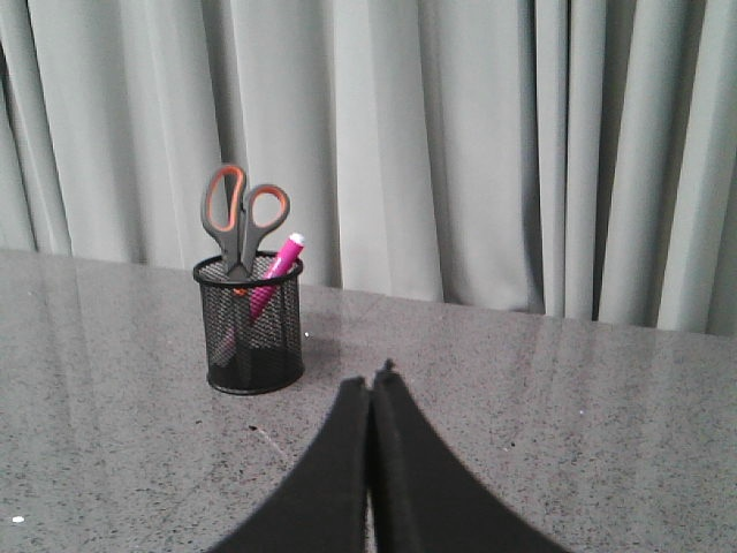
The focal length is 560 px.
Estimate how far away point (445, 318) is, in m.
0.62
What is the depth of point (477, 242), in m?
0.68
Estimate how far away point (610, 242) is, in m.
0.62
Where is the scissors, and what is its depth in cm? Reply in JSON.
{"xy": [238, 236], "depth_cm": 49.9}
